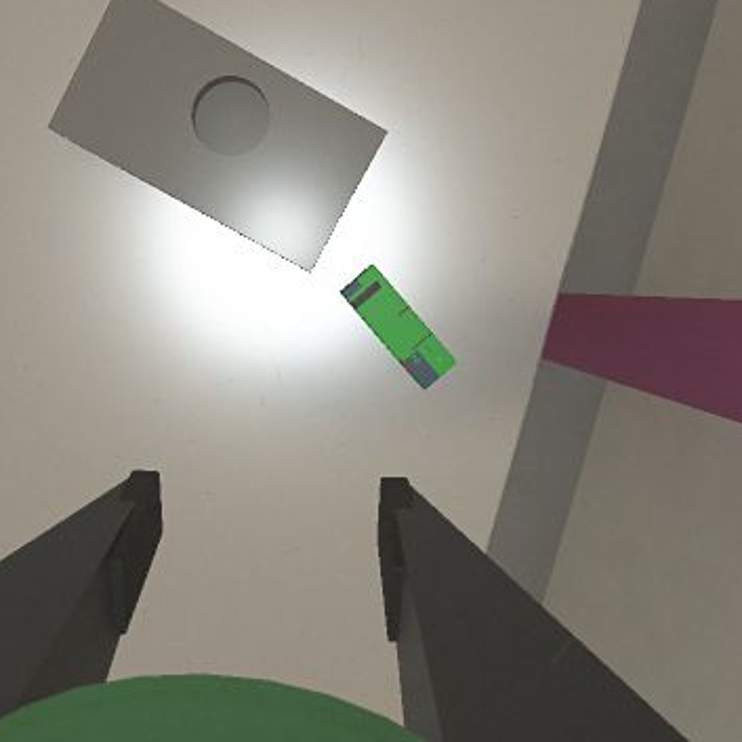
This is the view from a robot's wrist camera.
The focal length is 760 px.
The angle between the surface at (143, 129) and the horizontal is 0°.
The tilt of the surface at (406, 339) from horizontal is 0°.
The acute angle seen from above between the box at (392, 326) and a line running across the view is 50°.
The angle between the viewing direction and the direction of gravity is 8°.
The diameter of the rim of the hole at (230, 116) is 39 millimetres.
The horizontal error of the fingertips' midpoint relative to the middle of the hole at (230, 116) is 133 millimetres.
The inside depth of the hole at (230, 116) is 12 millimetres.
